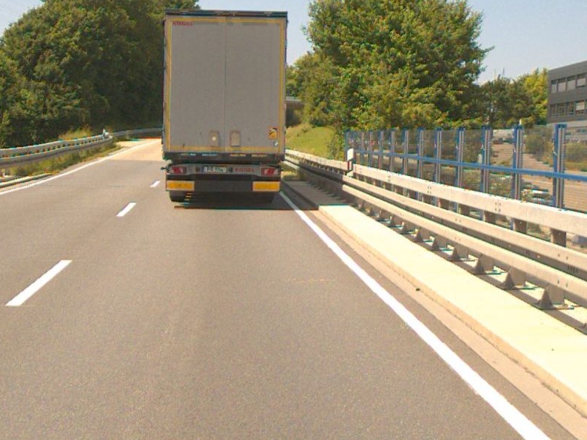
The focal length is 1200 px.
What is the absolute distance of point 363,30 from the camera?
58.3m

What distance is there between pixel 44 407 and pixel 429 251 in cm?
912

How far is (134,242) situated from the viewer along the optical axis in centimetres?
1701

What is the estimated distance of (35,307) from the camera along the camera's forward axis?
10542 mm

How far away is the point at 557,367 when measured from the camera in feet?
25.3

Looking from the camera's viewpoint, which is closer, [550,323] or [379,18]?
[550,323]

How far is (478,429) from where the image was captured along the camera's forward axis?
21.3 ft

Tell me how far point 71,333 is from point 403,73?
45.1 metres

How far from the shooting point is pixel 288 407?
687cm

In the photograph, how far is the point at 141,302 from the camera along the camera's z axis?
10.9 metres

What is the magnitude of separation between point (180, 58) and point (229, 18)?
1.26 meters

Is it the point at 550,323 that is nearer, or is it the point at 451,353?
the point at 451,353

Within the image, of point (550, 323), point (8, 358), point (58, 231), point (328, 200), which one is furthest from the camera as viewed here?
point (328, 200)

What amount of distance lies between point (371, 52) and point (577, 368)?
156ft

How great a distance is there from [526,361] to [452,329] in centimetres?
127

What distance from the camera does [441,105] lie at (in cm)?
5484

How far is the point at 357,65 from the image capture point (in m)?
55.4

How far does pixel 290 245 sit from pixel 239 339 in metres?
7.93

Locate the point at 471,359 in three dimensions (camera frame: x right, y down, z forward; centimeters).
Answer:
(123, 92, 845)

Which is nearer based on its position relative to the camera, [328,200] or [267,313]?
[267,313]

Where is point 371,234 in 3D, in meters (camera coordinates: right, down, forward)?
(1.15, 0.20, 17.88)

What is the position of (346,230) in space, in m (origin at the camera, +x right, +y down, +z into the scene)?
(0.87, 0.15, 19.78)

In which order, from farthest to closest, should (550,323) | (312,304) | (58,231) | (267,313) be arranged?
(58,231)
(312,304)
(267,313)
(550,323)
